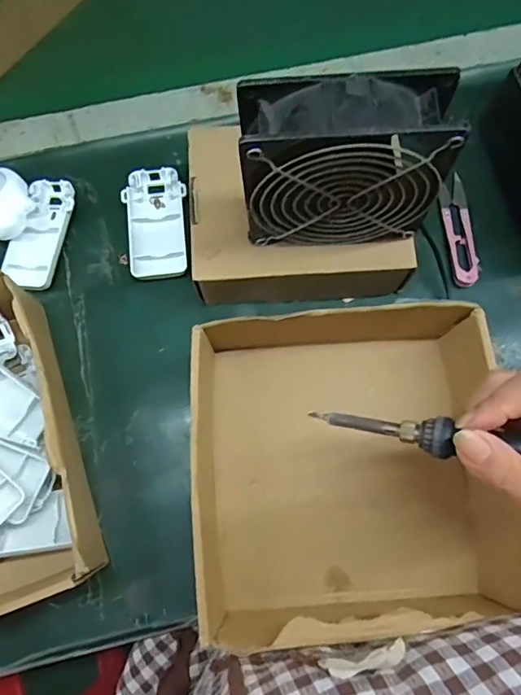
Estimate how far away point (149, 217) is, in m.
0.42
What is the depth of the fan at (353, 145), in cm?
32.2
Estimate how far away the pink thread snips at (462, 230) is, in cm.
43.2
